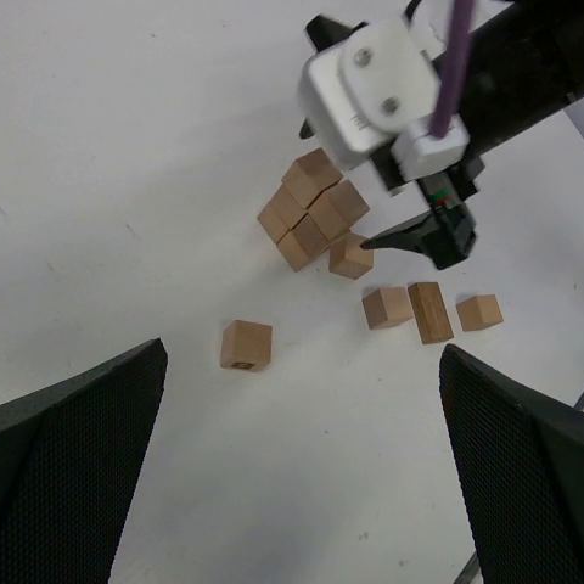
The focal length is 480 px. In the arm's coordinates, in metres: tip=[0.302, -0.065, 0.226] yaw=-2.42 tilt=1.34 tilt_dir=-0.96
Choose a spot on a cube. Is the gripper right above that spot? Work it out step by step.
Cube: at (245, 352)
Where the gripper would land: (174, 438)
Error right in the image ≈ 0.038 m
Error up in the image ≈ 0.060 m
Image right, in the arm's axes = (cos(yaw), sin(yaw)) = (cos(-2.42), sin(-2.42)) = (-0.751, -0.661)
Image up, in the arm's axes = (-sin(yaw), cos(yaw)) = (0.661, -0.751)
Move = error right * image right + error up * image up = 0.038 * (-0.751, -0.661) + 0.060 * (0.661, -0.751) = (0.011, -0.070) m
Target = tip + move = (0.302, -0.065) + (0.011, -0.070) = (0.313, -0.135) m
Length of the move = sqrt(0.011^2 + (-0.070)^2) = 0.071 m
Lined up (within 0.02 m)? 0.071 >= 0.02, so no
